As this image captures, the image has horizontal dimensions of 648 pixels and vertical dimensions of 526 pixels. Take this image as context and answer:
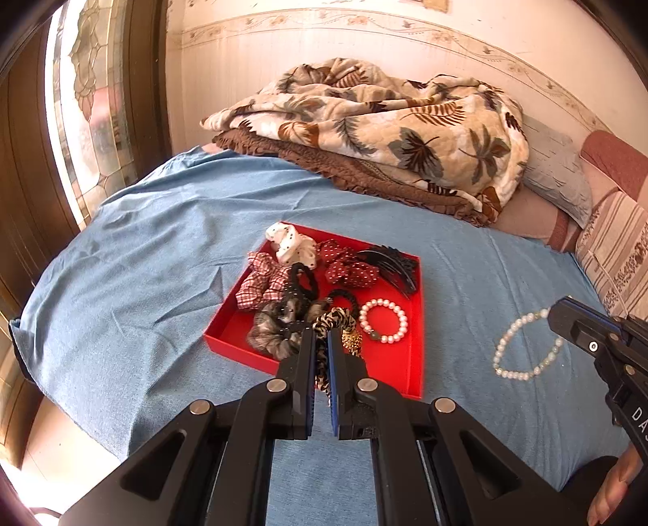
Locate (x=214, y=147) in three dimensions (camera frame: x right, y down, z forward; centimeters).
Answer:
(-35.9, -41.3, 70.4)

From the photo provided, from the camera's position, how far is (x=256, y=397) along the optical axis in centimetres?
7.2

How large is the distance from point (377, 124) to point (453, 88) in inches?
13.97

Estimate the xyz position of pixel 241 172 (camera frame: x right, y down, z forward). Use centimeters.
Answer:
(-20.6, -25.3, 58.3)

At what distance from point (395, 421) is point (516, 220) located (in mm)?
777

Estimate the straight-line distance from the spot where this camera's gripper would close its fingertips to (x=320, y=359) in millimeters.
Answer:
23

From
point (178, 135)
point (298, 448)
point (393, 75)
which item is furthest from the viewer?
point (178, 135)

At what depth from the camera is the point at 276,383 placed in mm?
79

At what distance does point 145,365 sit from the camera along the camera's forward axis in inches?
8.35

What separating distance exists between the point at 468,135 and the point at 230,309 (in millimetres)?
613

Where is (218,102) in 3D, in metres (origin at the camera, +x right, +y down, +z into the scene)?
(-0.457, -0.744, 0.837)

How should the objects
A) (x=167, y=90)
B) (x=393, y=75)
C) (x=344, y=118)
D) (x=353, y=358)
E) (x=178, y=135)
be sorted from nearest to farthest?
1. (x=353, y=358)
2. (x=344, y=118)
3. (x=393, y=75)
4. (x=167, y=90)
5. (x=178, y=135)

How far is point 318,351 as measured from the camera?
0.110m

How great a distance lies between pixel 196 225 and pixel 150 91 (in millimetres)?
879

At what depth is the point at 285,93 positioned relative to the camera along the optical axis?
0.657 meters

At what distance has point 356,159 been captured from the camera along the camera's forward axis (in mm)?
566

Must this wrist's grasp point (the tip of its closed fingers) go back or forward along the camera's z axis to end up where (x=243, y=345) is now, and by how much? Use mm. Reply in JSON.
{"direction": "forward", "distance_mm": 136}

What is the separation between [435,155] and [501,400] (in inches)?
19.95

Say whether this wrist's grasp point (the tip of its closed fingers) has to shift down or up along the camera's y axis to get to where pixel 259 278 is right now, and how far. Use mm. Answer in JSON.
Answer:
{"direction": "up", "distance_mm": 25}

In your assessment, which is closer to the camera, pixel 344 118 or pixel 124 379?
pixel 124 379

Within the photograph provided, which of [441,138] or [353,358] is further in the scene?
[441,138]

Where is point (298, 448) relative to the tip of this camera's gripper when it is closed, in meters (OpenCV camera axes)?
(-0.022, 0.134, 0.061)

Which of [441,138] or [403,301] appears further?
[441,138]

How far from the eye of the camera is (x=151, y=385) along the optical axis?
190 mm

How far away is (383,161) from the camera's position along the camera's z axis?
1.730 ft

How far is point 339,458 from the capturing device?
0.188 meters

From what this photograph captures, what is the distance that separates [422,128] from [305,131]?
0.924 ft
